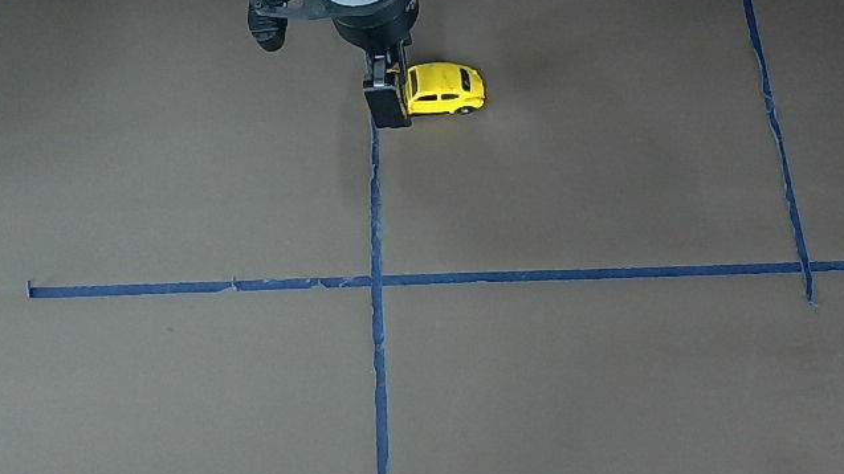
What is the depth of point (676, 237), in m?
0.86
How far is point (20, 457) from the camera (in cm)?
75.7
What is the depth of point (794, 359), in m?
0.82
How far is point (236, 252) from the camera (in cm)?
83.8
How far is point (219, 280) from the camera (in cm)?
83.0
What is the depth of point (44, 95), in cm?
89.2
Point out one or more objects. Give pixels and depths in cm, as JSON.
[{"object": "yellow beetle toy car", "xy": [429, 88], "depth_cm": 87.3}]
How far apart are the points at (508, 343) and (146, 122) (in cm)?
40.6
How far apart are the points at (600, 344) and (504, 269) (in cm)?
11.0
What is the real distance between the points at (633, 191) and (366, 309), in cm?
28.1
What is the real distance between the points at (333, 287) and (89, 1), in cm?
39.9
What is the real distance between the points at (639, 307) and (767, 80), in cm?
28.5
